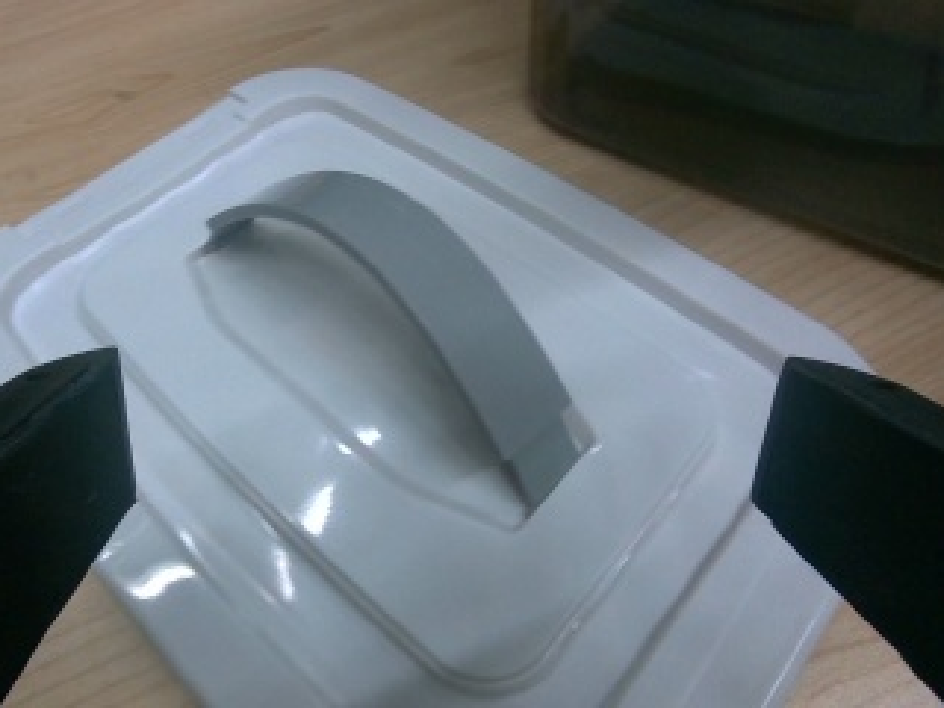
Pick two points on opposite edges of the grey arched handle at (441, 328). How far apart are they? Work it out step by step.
True size ≈ 10.6 cm
Endpoints: (270, 189), (585, 446)
Apparent size = √((585 − 270)² + (446 − 189)²) = 407 px
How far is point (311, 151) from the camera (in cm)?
23.1
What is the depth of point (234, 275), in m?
0.205
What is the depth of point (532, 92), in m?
0.240
